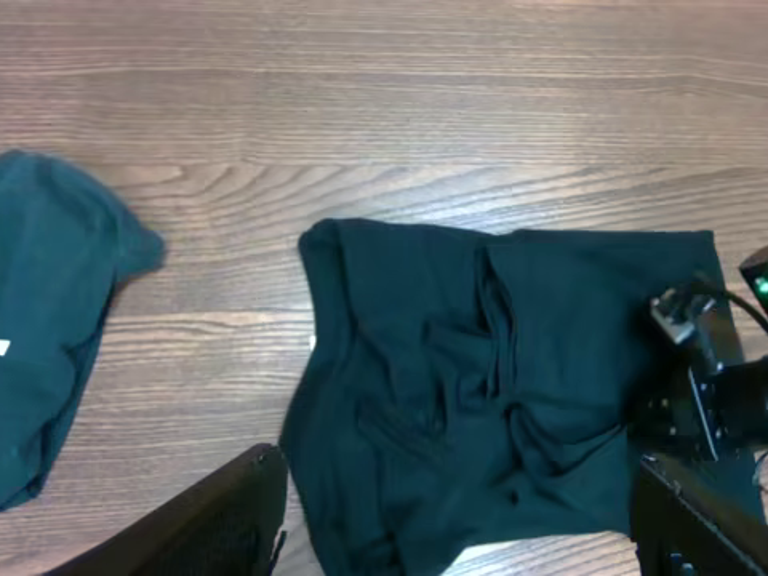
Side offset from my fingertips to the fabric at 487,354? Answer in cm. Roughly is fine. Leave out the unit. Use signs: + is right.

+2

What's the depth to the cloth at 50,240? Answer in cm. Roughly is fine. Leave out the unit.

36

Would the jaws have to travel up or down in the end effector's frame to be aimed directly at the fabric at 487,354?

down

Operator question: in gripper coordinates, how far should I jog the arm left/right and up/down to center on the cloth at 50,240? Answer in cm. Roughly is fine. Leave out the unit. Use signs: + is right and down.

[-29, +6]

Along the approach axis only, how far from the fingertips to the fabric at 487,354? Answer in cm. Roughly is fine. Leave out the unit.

29

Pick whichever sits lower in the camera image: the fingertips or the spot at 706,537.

the spot at 706,537

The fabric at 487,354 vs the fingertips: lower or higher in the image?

higher

